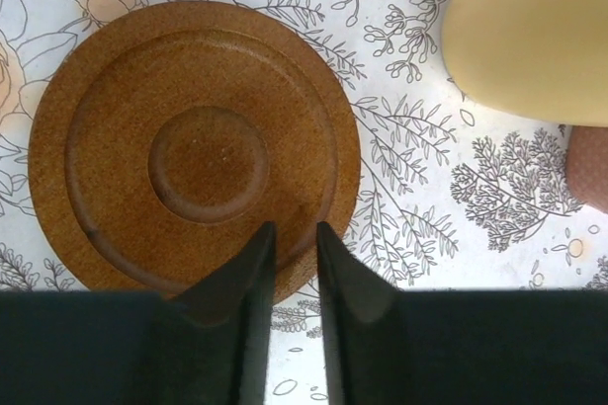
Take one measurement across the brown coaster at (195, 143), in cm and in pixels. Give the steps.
Physical span: about 10.7 cm
Edge pixels: (31, 141), (359, 155)
Span in pixels = sqrt((359 - 31)^2 + (155 - 141)^2) = 328 px
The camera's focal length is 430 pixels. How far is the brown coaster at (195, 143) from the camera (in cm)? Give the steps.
Distance = focal length * physical span / span in pixels = 430 * 10.7 / 328 = 14.0 cm
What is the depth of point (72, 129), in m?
0.13
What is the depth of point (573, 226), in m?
0.20
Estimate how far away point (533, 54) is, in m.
0.13
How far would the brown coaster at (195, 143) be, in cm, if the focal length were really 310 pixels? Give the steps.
Distance = focal length * physical span / span in pixels = 310 * 10.7 / 328 = 10.1 cm
